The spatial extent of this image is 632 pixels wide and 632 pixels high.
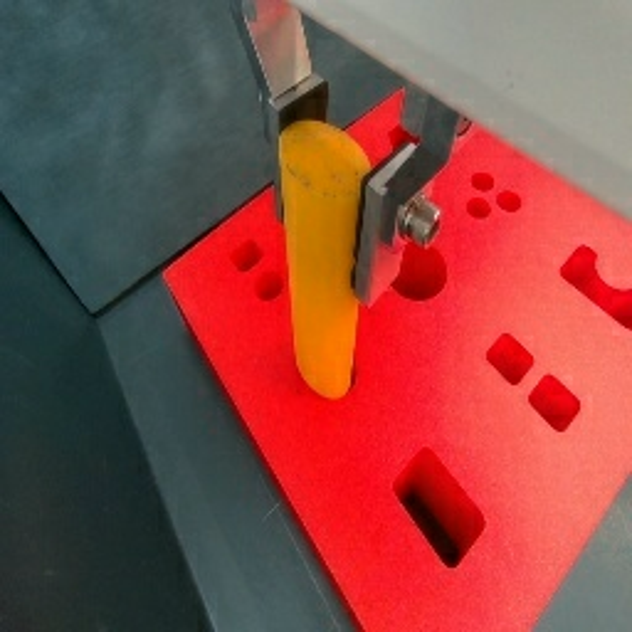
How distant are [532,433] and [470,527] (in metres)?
0.04

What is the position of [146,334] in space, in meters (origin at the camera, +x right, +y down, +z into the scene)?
(-0.121, 0.009, 0.289)

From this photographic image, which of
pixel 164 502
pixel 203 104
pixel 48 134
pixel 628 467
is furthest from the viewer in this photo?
pixel 203 104

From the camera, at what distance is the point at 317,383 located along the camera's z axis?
0.19 meters

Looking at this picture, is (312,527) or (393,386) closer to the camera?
(312,527)

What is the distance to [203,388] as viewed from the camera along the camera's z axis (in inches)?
10.39

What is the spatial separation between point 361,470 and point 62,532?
0.13m

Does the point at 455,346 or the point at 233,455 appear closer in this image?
the point at 455,346

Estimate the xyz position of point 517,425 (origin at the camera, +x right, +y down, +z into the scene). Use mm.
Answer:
(98, 38, 180)

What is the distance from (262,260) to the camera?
0.24 m

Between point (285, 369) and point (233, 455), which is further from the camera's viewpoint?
point (233, 455)

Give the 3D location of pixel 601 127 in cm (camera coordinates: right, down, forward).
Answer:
(4.2, -2.0, 5.4)

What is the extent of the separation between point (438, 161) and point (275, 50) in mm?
59

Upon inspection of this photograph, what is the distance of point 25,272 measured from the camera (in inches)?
9.85

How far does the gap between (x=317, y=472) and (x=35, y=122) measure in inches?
10.70

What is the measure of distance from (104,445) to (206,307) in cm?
8.1

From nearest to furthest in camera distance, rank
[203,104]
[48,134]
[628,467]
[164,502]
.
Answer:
1. [628,467]
2. [164,502]
3. [48,134]
4. [203,104]

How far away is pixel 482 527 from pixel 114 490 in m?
0.18

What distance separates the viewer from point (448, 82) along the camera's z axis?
0.224ft

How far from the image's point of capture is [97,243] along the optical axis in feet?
0.97

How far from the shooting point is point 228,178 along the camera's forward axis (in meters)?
0.33

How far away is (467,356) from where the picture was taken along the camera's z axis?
199 millimetres

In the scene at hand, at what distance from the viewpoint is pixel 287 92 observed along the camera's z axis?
13.2cm
